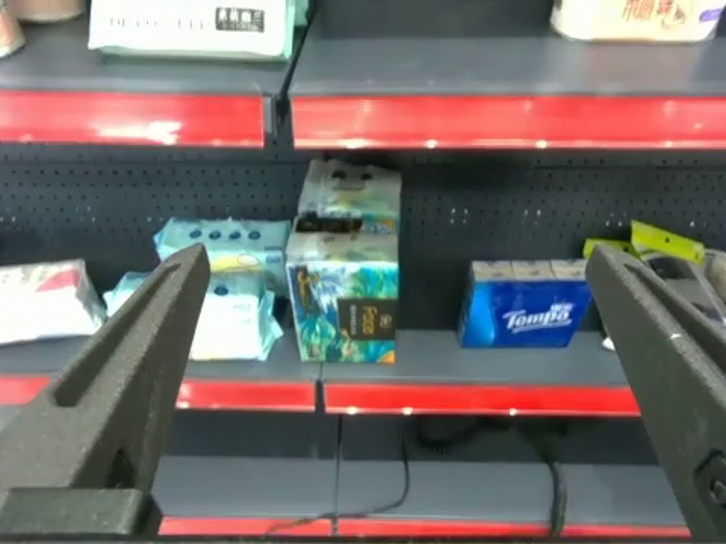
Prompt: Roughly how far is point (658, 26) from point (518, 370) in the actual scene?
Response: 43.7 cm.

Prompt: Need depth of point (3, 43) from the camera.
Response: 46.6 cm.

Prompt: From the camera, how far is point (206, 520)?
Response: 92.1 cm.

Prompt: depth of point (658, 26)
Response: 47.8 cm.

